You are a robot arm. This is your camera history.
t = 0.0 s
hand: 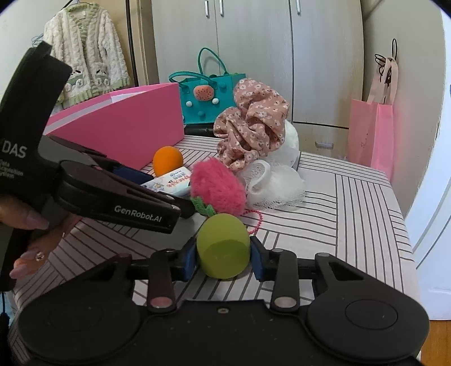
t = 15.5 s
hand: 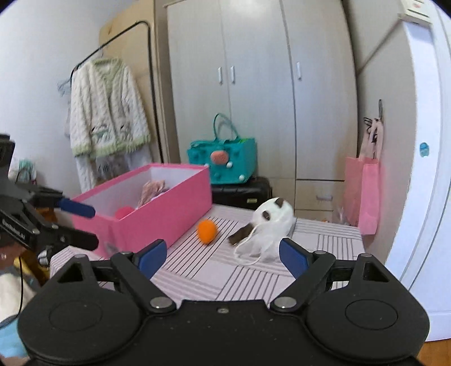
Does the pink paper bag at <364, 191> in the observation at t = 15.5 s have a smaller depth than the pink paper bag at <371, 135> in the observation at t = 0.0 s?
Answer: No
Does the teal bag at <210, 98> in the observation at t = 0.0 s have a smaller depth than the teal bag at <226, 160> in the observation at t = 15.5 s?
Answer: Yes
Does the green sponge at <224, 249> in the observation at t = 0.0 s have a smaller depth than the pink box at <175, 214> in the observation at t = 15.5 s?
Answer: Yes
